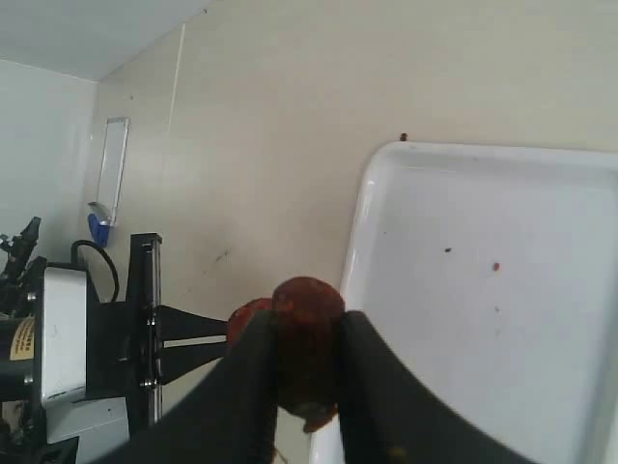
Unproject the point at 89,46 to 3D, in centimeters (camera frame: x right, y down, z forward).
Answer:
(-57.3, -43.6, 126.2)

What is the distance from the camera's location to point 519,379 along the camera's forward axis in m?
0.23

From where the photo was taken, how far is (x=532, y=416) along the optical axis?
0.23m

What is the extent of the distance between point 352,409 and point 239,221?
470 mm

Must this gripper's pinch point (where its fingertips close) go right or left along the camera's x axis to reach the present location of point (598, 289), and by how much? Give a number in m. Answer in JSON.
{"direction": "right", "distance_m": 0.126}

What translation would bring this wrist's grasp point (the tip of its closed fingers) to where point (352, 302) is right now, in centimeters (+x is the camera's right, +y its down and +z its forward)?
(3.3, 3.3, 22.5)

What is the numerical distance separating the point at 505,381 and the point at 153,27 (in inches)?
37.63

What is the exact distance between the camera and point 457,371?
0.26 m

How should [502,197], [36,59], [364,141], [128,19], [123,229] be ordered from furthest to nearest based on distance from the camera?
[36,59]
[123,229]
[128,19]
[364,141]
[502,197]

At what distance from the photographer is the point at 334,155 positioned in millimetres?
401

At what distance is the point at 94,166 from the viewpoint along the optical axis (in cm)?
172.8

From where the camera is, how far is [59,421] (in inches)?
52.78

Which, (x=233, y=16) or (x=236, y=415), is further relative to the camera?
(x=233, y=16)

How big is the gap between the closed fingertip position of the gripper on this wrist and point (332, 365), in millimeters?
13

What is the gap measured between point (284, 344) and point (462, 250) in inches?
7.36

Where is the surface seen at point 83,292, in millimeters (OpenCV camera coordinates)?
(-136, 48, 292)

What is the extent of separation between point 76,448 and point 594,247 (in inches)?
59.37

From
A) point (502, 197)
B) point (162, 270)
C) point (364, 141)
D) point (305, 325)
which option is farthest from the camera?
point (162, 270)

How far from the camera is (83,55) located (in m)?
1.39

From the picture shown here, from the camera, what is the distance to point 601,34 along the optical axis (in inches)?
8.83

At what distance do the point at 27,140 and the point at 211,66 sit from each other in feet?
4.72

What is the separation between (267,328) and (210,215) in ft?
1.81

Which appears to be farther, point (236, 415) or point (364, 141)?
point (364, 141)

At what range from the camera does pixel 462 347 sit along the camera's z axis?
26.3 cm

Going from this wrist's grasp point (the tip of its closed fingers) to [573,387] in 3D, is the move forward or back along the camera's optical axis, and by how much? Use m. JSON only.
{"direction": "forward", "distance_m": 0.092}

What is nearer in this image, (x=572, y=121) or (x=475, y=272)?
(x=572, y=121)

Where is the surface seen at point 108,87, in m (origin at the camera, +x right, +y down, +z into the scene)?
(-0.678, -0.428, 1.635)
